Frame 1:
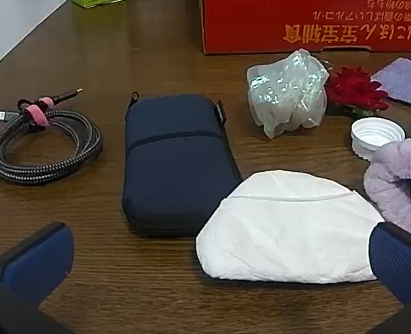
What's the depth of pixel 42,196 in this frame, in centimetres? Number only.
30.8
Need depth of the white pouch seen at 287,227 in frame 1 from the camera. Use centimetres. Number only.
24.0
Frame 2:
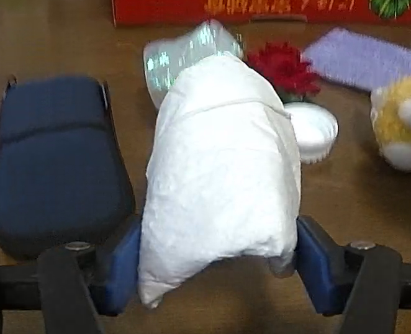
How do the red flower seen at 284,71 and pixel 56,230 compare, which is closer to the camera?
pixel 56,230
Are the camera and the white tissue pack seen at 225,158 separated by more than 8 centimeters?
Yes.
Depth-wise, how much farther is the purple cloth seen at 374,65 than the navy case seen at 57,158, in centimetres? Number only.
13.5
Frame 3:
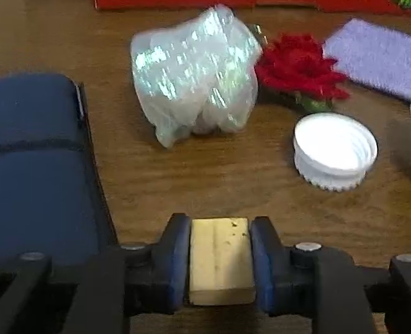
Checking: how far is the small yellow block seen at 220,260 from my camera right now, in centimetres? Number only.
12.7
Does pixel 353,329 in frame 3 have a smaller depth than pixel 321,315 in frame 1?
Yes.
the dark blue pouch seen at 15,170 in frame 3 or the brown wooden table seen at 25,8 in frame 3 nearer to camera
dark blue pouch
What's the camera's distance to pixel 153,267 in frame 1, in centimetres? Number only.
25.3
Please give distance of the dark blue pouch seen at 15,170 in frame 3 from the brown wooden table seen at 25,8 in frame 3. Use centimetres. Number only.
24.6
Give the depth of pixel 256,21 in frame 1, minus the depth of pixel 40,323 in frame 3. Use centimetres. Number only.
39.2
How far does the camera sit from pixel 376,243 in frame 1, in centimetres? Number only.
13.5
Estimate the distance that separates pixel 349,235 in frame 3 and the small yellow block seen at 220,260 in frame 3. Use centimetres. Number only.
9.0
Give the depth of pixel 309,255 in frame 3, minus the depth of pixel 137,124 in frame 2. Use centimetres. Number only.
-20.2
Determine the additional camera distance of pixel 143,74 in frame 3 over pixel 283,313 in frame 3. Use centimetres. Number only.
10.4
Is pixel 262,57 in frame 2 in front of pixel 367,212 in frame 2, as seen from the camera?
No.
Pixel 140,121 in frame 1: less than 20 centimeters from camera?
No.
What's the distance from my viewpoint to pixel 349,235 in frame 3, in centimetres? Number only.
19.5
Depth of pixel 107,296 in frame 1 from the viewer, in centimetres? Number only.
23.7
